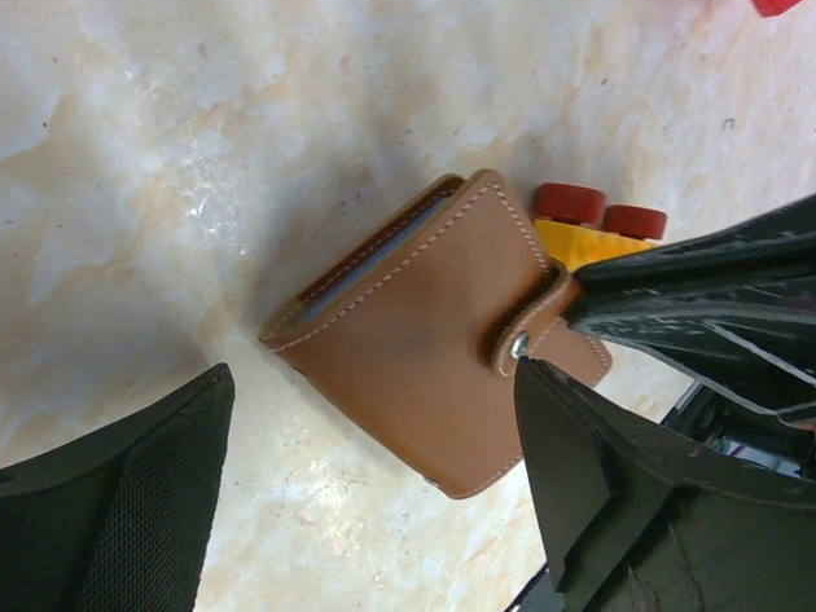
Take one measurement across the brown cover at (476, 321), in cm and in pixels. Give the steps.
True size ~ 7.5 cm
Endpoints: (354, 421), (552, 260)
Size in the image = sqrt((552 - 354)**2 + (421 - 260)**2) = 255 px
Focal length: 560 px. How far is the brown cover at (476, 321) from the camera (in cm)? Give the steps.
Depth = focal length * true size / size in the image = 560 * 7.5 / 255 = 16.5 cm
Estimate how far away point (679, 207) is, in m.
0.34
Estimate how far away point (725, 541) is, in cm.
6.0
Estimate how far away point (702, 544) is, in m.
0.06
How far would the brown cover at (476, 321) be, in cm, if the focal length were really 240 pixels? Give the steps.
Depth = focal length * true size / size in the image = 240 * 7.5 / 255 = 7.1 cm
